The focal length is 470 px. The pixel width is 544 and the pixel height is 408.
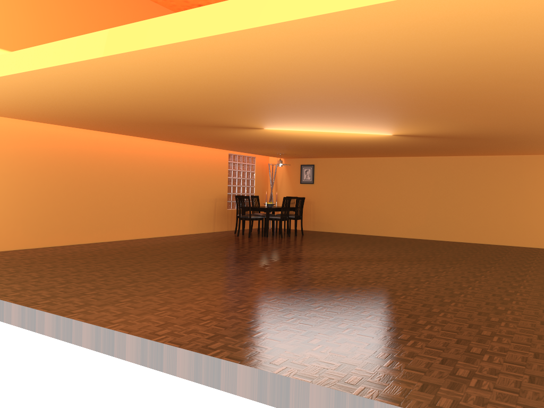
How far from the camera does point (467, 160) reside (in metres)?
9.32

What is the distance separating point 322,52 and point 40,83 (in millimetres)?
2427

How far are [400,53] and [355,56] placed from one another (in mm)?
256

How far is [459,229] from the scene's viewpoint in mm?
9405

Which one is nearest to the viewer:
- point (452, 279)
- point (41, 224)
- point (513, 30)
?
point (513, 30)

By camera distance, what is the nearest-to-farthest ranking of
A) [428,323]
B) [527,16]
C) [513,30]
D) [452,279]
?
[527,16], [513,30], [428,323], [452,279]

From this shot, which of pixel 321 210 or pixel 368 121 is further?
pixel 321 210

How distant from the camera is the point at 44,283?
14.1 ft

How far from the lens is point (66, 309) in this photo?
3389mm

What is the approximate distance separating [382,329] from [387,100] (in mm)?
2004

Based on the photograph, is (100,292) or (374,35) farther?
(100,292)

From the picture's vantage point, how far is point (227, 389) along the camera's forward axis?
247 centimetres

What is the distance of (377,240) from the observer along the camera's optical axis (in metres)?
9.26

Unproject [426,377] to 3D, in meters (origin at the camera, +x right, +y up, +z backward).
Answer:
(0.76, -0.86, -2.32)

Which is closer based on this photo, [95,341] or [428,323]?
[95,341]

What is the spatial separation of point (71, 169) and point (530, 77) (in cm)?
617

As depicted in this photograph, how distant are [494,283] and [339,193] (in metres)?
5.98

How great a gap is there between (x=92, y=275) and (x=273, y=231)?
5.31 metres

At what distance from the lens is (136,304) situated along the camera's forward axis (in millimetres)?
3602

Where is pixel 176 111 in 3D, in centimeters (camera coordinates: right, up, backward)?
(-102, 98, -501)

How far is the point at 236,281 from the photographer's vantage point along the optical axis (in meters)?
4.62

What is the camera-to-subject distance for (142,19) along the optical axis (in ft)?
26.7

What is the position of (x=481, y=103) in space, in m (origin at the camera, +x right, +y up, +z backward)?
(1.82, 0.87, -4.09)
